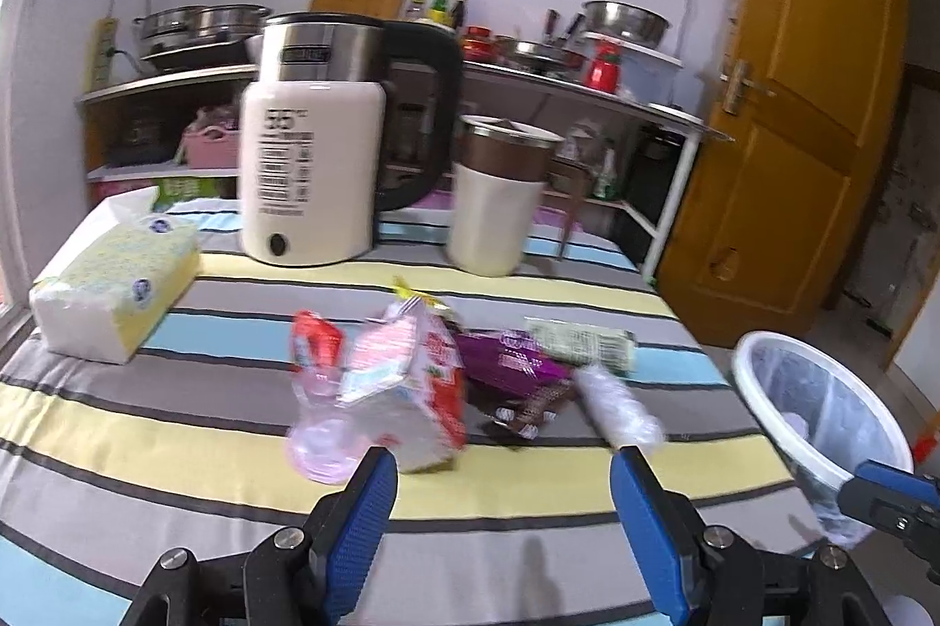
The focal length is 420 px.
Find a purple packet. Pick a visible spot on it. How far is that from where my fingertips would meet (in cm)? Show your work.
Where the fingertips would meet: pixel (504, 452), depth ≈ 13.1 cm
Purple packet: pixel (508, 362), depth ≈ 22.2 cm
Ahead = object depth - fingertip depth = 22.2 - 13.1 = 9.1 cm
Right of the fingertips ≈ 0.2 cm
Down from the fingertips ≈ -2.4 cm
Total distance = √(ahead² + right² + down²) = √(9.1² + 0.2² + (-2.4)²) = 9.4 cm
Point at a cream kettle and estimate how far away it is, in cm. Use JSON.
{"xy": [318, 109], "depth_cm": 26.5}
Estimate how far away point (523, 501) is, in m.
0.195
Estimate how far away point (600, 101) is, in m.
0.914
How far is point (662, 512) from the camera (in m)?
0.085
